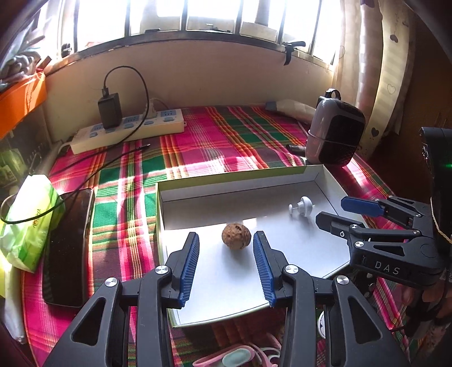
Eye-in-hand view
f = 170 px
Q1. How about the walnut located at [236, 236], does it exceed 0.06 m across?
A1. No.

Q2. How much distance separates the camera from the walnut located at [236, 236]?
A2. Around 163 mm.

